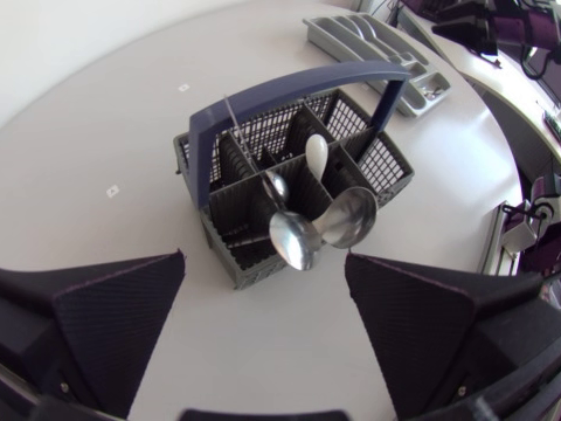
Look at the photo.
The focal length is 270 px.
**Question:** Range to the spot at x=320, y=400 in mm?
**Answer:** The spot at x=320, y=400 has a depth from the camera of 258 mm.

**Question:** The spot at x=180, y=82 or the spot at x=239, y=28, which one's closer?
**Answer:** Comparing the spot at x=239, y=28 with the spot at x=180, y=82, the nearer to the camera is the spot at x=180, y=82.

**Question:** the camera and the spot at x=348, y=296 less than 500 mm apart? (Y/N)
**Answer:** Y

